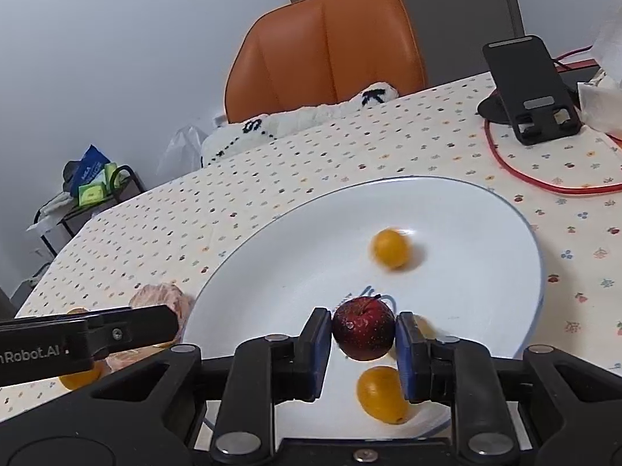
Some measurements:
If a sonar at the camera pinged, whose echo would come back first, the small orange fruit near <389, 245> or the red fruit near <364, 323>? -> the red fruit
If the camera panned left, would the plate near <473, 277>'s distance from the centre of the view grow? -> yes
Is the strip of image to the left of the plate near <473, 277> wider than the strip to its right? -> yes
